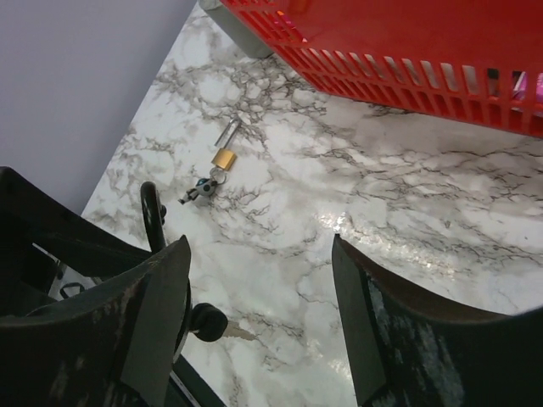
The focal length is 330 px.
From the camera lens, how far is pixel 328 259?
350 mm

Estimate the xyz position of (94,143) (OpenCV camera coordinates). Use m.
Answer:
(-0.361, -0.124, 0.666)

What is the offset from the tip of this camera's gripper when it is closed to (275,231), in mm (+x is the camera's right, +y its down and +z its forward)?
(8, 11, 249)

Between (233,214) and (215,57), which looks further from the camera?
(215,57)

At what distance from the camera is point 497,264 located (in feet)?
0.882

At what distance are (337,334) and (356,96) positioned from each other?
0.251m

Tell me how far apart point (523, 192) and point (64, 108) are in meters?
0.701

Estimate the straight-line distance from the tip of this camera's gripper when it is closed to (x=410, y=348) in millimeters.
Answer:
90

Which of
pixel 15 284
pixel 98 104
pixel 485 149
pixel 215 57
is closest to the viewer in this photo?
pixel 15 284

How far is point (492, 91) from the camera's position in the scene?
0.795 ft

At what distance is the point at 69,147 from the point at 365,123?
0.561 meters

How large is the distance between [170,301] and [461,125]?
0.315 m

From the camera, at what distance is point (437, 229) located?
30.2cm

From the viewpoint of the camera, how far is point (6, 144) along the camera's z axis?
56.6cm

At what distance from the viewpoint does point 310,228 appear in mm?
373

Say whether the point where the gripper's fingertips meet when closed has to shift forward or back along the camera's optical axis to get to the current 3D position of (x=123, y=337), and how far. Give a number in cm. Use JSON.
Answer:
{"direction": "back", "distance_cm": 6.5}

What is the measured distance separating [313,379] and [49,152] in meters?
0.605

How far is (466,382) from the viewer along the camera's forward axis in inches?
2.06

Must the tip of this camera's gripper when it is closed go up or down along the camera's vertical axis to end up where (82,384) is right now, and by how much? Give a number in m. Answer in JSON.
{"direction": "down", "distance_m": 0.017}

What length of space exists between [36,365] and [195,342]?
38.7 centimetres

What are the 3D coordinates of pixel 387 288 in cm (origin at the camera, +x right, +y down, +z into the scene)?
(3.1, 2.2, 8.9)

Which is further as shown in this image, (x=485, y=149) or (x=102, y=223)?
(x=102, y=223)

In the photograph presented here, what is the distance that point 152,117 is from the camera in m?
0.632

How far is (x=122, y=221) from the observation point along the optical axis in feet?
1.895

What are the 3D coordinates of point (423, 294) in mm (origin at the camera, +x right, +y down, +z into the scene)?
(39, 23, 86)

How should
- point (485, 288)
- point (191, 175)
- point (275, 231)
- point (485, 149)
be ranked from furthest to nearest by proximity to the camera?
point (191, 175)
point (275, 231)
point (485, 149)
point (485, 288)

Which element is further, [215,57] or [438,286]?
[215,57]
